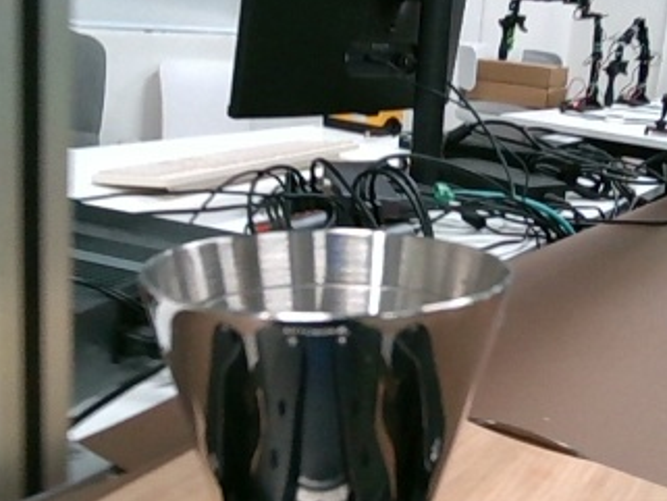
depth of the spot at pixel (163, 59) 2.584 meters
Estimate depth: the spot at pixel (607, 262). 0.818 meters
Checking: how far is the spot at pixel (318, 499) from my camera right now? 0.101 meters
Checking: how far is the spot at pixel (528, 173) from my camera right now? 1.135 meters
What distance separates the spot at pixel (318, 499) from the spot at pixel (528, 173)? 1.081 meters
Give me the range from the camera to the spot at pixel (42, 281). 0.347 meters
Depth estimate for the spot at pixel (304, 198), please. 0.792 meters
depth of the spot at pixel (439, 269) 0.145 meters
